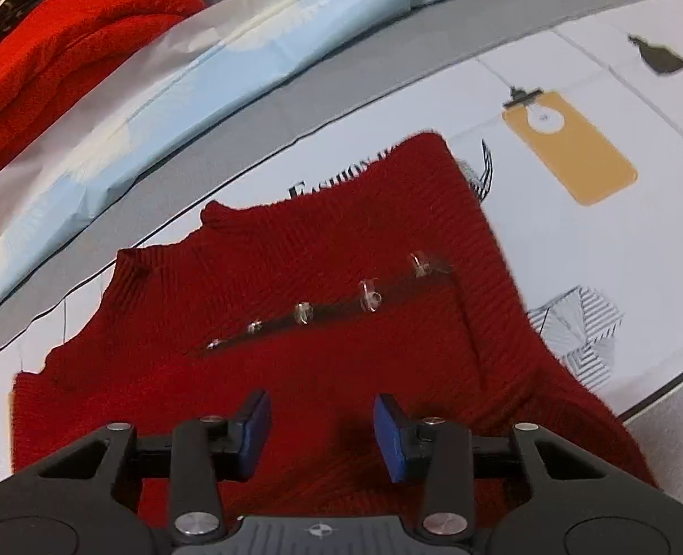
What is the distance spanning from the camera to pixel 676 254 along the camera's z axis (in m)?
0.206

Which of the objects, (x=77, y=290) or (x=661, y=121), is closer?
(x=661, y=121)

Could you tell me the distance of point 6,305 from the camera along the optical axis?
48.3cm

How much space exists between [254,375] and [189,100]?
1.283ft

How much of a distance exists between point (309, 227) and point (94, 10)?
466mm

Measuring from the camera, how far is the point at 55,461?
6.7 centimetres

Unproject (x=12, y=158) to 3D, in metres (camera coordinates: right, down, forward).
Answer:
(-0.523, -0.202, 0.507)

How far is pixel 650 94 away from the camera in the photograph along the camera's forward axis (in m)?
0.259

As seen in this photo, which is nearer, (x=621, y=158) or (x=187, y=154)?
(x=621, y=158)

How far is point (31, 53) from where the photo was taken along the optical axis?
0.398 metres

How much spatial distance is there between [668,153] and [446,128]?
0.590ft

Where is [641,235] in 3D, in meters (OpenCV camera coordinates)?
(0.193, -0.030, 0.221)

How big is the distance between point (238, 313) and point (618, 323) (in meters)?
0.235

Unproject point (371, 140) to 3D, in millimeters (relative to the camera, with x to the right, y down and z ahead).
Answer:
(26, -114, 339)

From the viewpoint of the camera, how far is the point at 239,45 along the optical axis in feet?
1.587

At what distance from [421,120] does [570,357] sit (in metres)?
0.220

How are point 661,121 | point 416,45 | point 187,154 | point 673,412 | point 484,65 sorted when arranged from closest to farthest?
1. point 673,412
2. point 661,121
3. point 484,65
4. point 416,45
5. point 187,154

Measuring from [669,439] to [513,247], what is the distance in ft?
0.501

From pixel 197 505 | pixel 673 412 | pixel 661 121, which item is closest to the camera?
pixel 197 505

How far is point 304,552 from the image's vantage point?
0.050m

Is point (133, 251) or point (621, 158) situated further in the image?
point (133, 251)

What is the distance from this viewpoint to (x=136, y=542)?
0.046 meters

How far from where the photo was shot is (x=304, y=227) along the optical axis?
0.301 m
